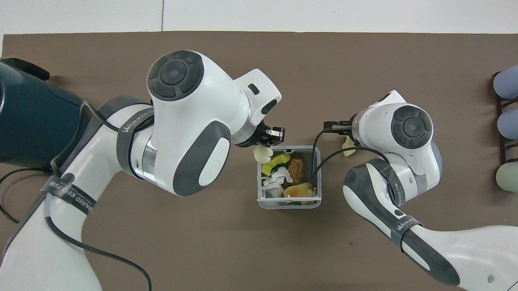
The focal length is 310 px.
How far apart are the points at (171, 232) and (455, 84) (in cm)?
88.5
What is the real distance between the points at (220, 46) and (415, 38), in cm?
55.6
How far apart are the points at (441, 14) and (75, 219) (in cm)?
100.7
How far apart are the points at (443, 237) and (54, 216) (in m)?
0.50
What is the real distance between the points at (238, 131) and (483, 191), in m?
0.72
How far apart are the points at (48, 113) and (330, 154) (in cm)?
68.5
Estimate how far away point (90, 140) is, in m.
0.40
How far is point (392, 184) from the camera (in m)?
0.53
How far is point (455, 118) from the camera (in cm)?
87.3
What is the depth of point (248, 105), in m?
0.47
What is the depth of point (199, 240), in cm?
83.9
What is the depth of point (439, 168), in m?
0.55
